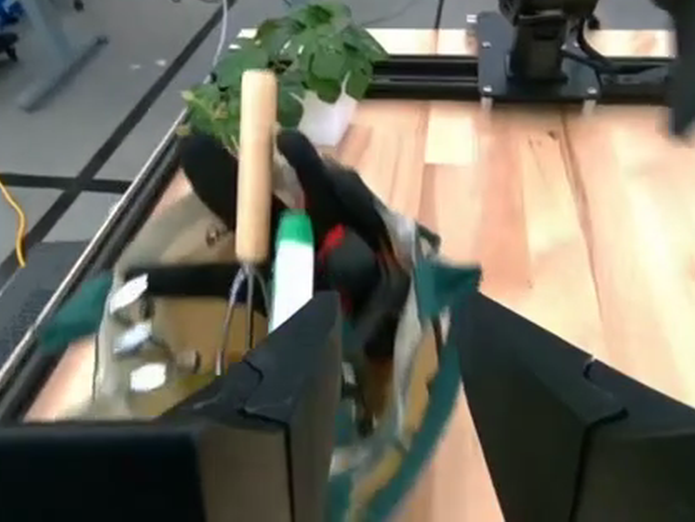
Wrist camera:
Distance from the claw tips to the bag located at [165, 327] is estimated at 17.1 centimeters.
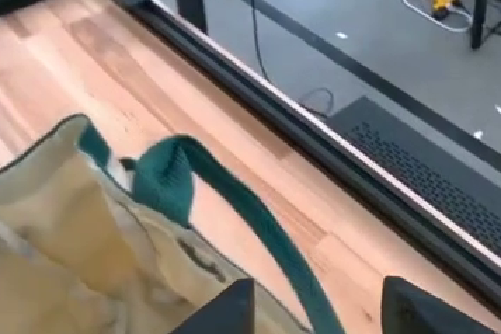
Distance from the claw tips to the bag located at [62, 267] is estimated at 17.4 centimeters.
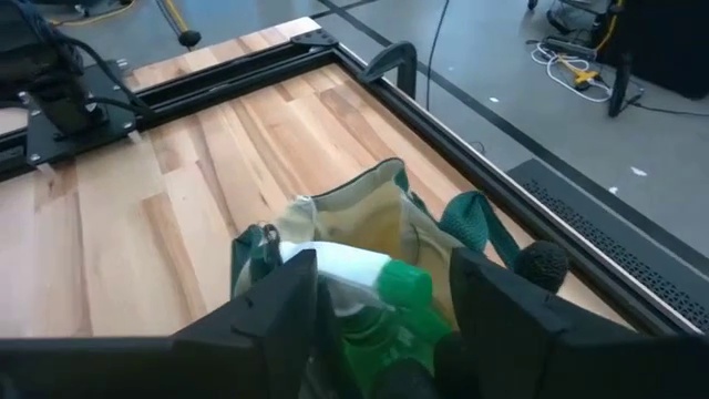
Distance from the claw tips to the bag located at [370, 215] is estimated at 9.4 centimeters.
